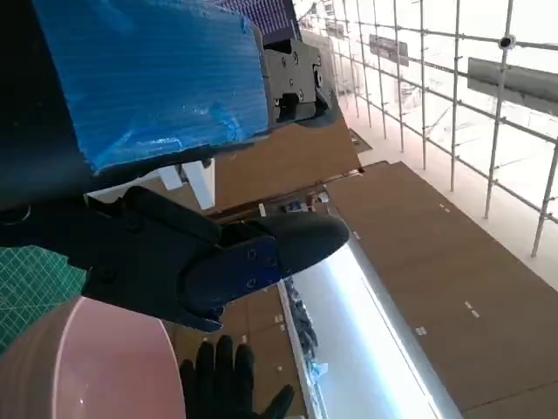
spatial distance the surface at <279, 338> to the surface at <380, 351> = 0.72 metres
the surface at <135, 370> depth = 0.35 metres
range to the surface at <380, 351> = 2.36 metres
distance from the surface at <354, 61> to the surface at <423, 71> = 1.51 metres
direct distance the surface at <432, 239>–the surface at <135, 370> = 2.62 metres
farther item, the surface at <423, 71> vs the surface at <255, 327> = the surface at <423, 71>
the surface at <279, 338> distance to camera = 2.26 metres
